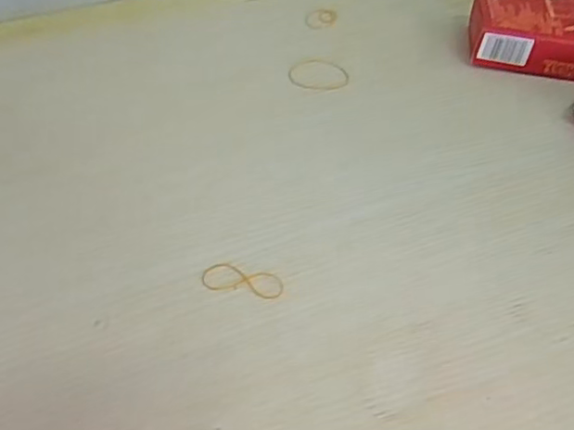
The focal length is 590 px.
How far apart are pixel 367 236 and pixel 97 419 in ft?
0.722

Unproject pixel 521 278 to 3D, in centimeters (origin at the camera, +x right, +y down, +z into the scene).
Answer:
(16.7, 4.5, 42.1)

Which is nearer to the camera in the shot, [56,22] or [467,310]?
[467,310]

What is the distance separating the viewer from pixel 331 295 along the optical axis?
405 millimetres

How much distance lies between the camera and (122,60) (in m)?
0.551

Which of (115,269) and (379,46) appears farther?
(379,46)

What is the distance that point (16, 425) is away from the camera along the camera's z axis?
1.148 feet

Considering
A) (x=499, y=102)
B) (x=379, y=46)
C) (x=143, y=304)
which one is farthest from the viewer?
(x=379, y=46)

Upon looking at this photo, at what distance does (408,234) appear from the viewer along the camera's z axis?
0.436 metres

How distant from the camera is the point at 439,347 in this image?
1.258 feet

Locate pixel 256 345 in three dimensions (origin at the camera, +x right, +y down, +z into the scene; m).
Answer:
(-0.020, 0.084, 0.383)

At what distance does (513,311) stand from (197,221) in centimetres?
23.4

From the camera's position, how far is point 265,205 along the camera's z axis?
0.458 meters

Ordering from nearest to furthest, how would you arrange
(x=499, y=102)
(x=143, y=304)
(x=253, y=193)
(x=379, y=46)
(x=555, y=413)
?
1. (x=555, y=413)
2. (x=143, y=304)
3. (x=253, y=193)
4. (x=499, y=102)
5. (x=379, y=46)

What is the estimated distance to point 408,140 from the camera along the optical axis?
19.18 inches

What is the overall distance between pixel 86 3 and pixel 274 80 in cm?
24.5

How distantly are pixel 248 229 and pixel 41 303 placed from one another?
0.502ft

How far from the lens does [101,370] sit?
1.222 ft

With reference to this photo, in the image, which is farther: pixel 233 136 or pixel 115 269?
pixel 233 136

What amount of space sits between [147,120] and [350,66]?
19.5 centimetres

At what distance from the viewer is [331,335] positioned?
38.8cm

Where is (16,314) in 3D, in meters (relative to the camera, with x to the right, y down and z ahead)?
(-0.181, 0.067, 0.395)

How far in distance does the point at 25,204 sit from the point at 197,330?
0.176 m
